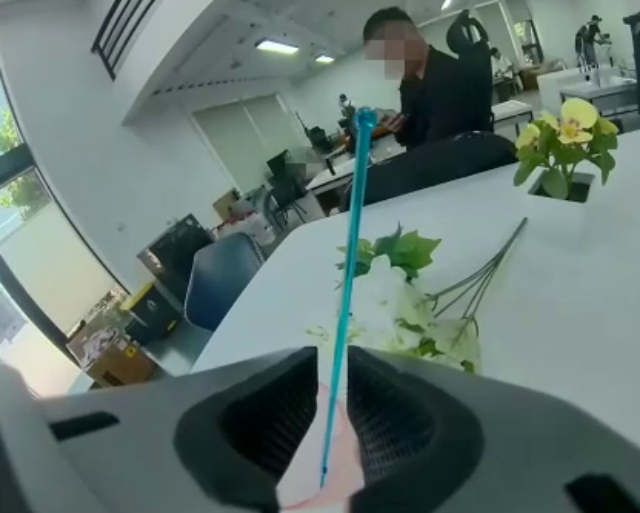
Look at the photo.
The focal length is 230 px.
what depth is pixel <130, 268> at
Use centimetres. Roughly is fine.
232 centimetres

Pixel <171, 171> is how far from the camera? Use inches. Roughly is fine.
113 inches

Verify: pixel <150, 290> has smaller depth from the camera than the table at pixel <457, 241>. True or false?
False

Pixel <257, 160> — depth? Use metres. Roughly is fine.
4.33 metres

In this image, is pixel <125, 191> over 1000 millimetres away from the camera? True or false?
True

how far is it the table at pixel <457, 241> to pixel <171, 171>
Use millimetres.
3628 millimetres

